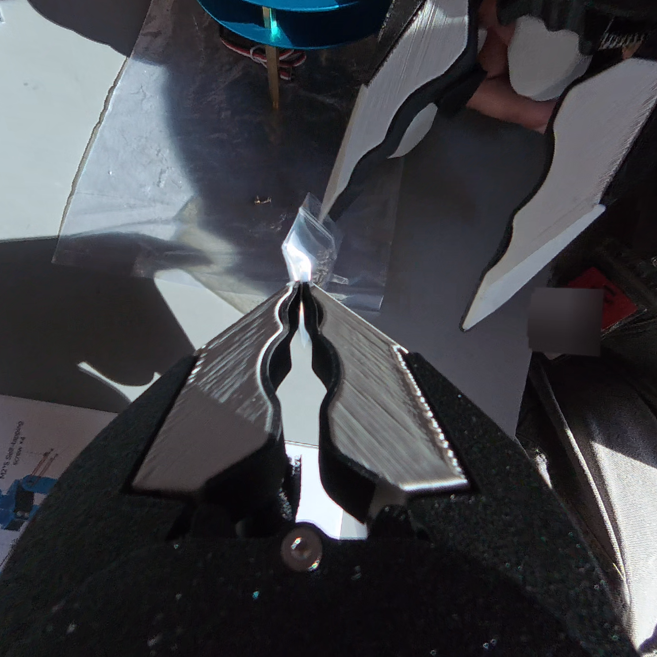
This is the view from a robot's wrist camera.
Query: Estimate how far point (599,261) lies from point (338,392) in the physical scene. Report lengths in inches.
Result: ~14.4 inches
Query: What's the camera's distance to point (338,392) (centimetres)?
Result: ~8.4 centimetres
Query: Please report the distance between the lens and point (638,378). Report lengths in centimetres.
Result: ~34.8 centimetres
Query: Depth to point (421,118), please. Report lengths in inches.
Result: ~6.7 inches
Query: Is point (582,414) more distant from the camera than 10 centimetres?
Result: yes
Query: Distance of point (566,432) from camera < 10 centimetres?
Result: no
